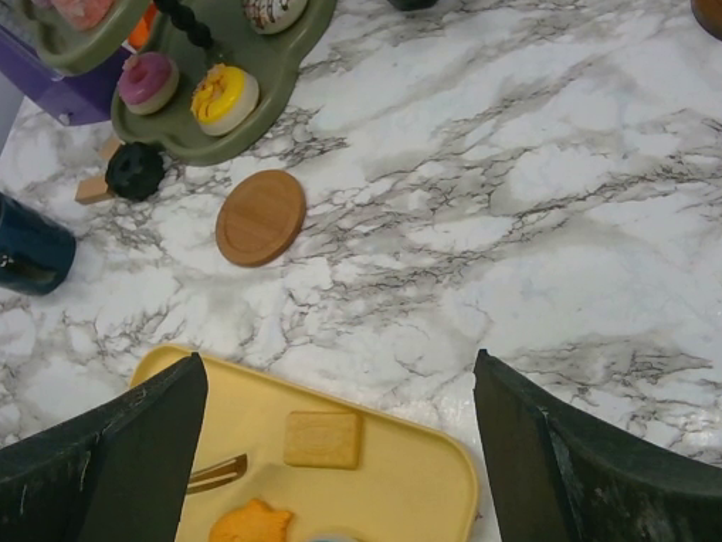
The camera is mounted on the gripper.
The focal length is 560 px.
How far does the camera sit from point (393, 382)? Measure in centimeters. 37.4
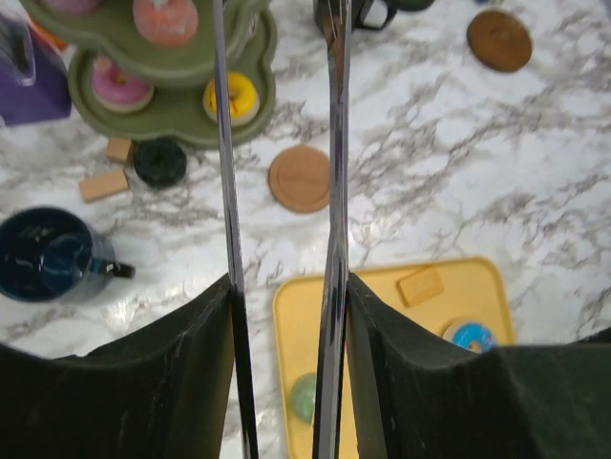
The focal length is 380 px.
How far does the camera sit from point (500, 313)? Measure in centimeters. 49.4
